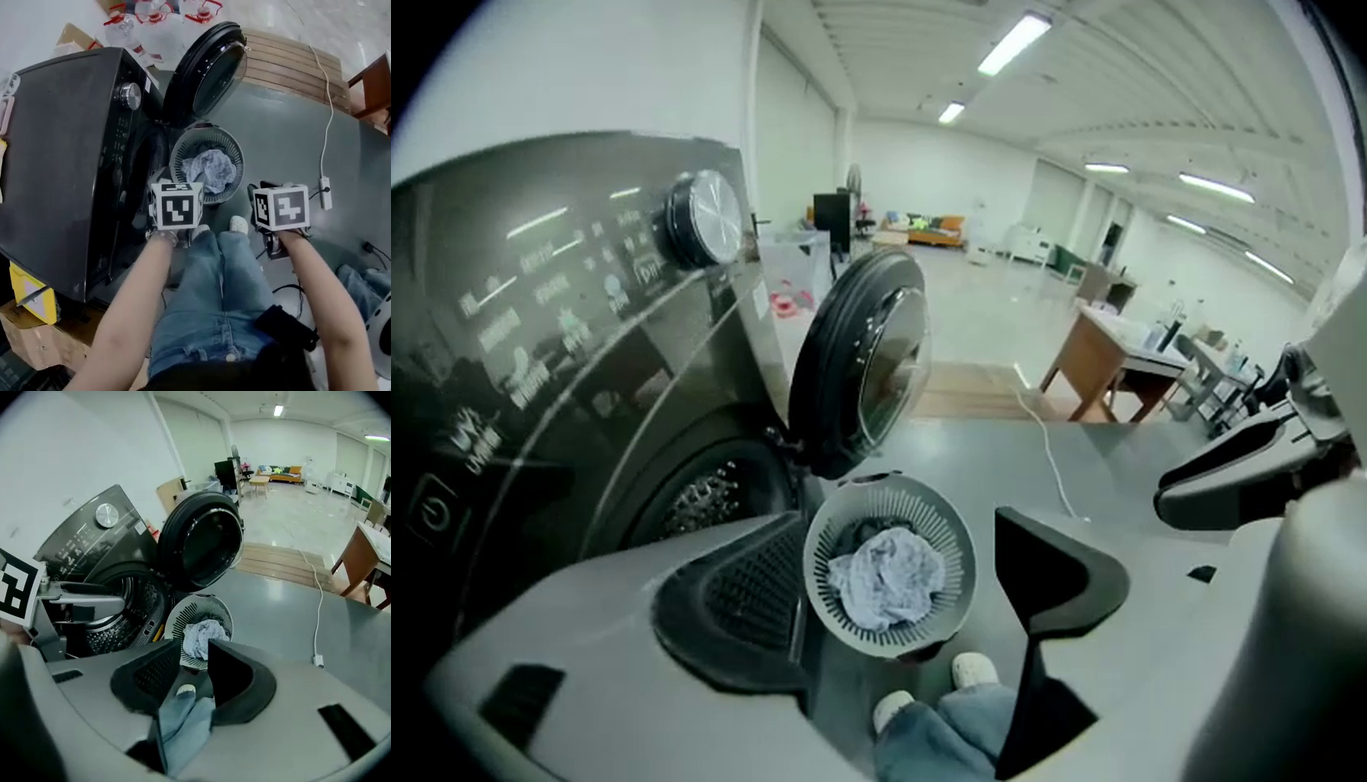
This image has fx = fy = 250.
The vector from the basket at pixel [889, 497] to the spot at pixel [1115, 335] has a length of 1118 millimetres.
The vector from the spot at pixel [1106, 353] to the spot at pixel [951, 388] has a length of 788 millimetres.
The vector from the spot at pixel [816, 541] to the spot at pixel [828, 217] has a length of 2778 millimetres.
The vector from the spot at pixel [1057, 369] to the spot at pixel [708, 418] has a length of 1523 millimetres.
